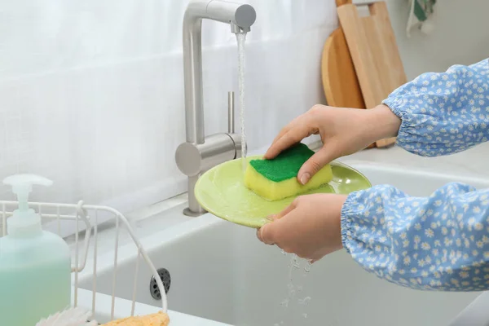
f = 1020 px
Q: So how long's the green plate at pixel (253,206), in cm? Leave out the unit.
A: 20.0
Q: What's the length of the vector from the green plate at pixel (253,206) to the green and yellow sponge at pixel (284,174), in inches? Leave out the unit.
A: 2.0
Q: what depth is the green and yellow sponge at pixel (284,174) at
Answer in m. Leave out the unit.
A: 1.163
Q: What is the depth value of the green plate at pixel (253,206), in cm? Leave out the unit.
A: 115.8
